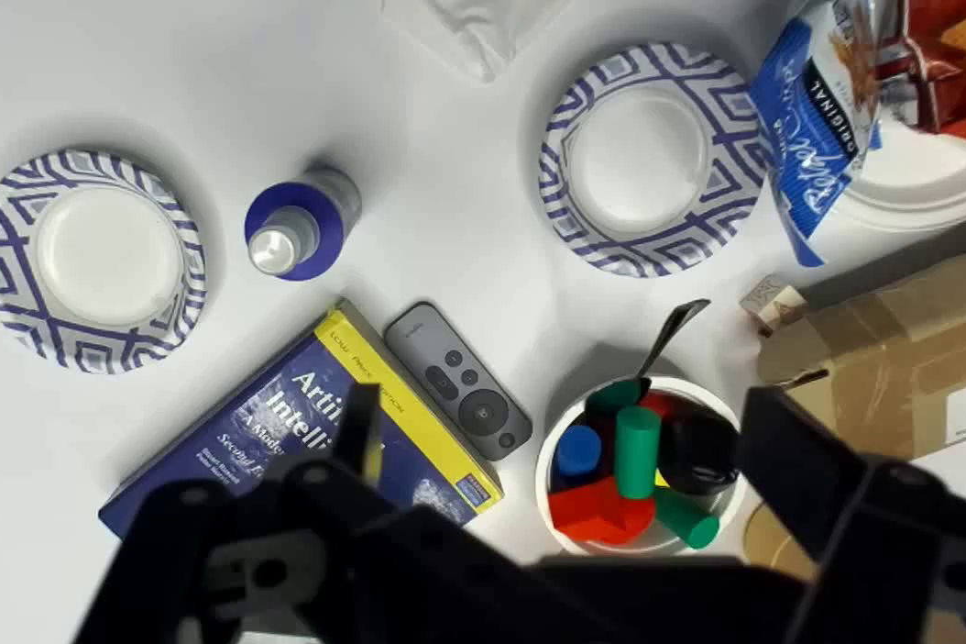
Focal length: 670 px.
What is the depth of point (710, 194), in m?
0.473
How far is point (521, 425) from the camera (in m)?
0.524
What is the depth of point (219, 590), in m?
0.106
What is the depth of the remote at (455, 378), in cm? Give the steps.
Real size ~ 13.9 cm
Edge pixels: (402, 316), (515, 448)
Apparent size = sqrt((515 - 402)**2 + (448 - 316)**2) = 174 px
Depth = focal length * real size / apparent size = 670 * 13.9 / 174 = 53.5 cm
